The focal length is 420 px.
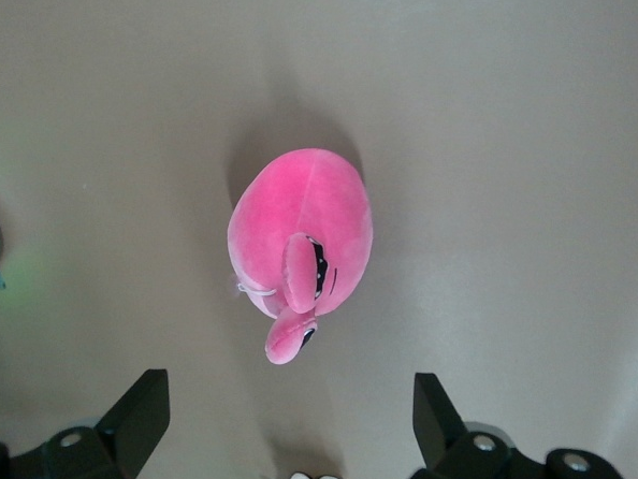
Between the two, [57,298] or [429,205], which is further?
[57,298]

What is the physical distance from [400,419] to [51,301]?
55.2 centimetres

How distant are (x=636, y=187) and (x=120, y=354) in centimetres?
71.5

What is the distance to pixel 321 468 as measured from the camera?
68.8 cm

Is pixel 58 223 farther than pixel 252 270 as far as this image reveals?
Yes

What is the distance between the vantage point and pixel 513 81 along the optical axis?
1.344 feet

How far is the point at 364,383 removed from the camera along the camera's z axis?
1.964 ft

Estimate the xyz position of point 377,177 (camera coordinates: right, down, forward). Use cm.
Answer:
(6.6, -7.0, 47.1)

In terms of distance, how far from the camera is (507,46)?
0.399 meters

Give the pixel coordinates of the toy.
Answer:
(299,248)

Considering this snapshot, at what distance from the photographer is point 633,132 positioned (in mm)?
413

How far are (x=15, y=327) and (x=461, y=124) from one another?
716mm

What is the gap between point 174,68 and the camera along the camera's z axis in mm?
452

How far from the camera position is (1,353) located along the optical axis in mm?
684

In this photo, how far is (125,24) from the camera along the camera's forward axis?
17.33 inches

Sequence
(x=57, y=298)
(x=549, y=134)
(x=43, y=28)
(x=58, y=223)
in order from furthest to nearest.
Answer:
(x=57, y=298), (x=58, y=223), (x=43, y=28), (x=549, y=134)

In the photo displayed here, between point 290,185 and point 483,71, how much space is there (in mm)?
223

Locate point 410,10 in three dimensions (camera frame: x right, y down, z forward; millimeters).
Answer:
(88, -220, 397)
